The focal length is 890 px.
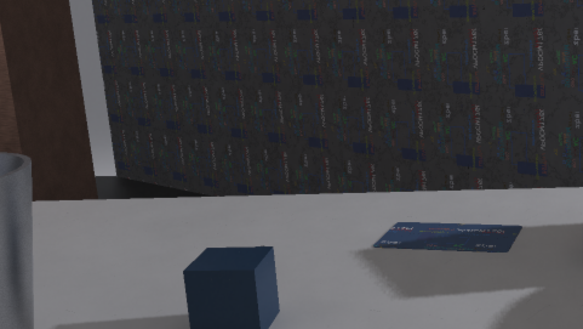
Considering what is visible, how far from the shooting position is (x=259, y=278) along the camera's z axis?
43.3 cm

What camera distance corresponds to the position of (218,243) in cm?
59.6

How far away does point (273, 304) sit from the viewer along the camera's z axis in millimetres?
454

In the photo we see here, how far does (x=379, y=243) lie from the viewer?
0.559 m

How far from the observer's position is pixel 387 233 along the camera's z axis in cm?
57.8

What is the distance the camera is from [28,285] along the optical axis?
1.296 feet
